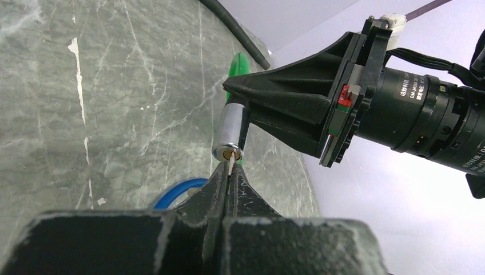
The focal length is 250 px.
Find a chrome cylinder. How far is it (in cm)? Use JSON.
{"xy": [229, 137], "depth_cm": 16.1}
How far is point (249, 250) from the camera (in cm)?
3.1
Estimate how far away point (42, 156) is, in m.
0.200
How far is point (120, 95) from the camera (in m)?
0.283
